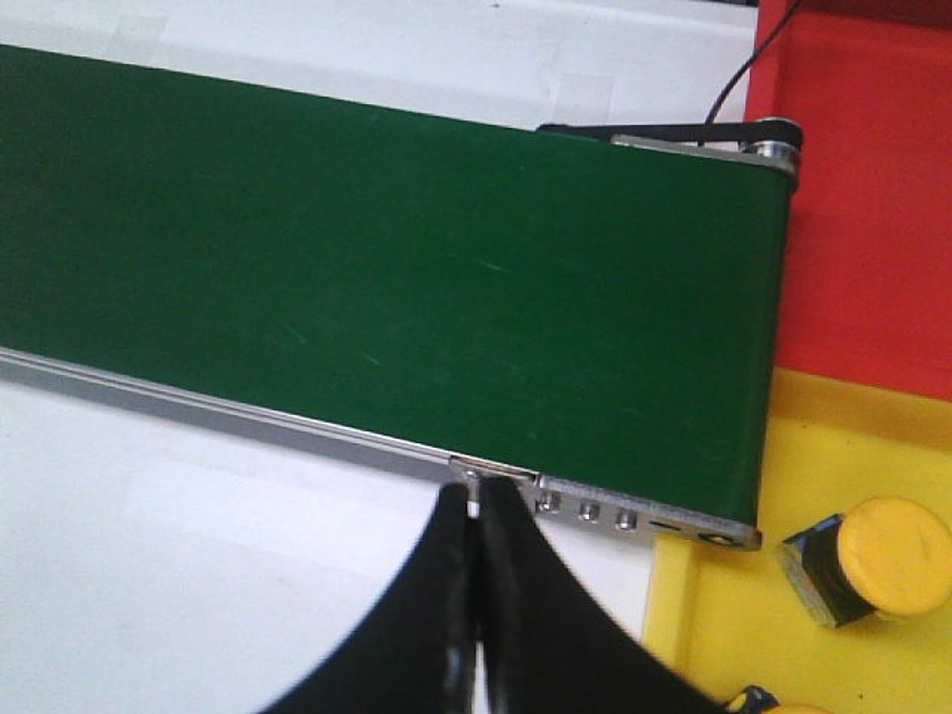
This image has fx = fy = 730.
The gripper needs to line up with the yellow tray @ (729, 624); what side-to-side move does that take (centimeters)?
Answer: 10.3 cm right
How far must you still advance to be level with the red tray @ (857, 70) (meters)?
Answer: 0.339 m
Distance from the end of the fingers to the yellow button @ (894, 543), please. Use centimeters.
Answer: 18.9 cm
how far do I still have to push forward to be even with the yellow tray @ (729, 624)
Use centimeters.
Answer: 14.9 cm
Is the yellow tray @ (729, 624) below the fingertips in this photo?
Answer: yes
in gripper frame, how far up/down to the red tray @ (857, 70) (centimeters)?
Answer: 6.7 cm up
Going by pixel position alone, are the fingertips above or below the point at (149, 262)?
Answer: below
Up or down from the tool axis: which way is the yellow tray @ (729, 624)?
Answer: down
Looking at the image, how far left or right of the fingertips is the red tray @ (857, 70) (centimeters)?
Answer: 20.8 cm right
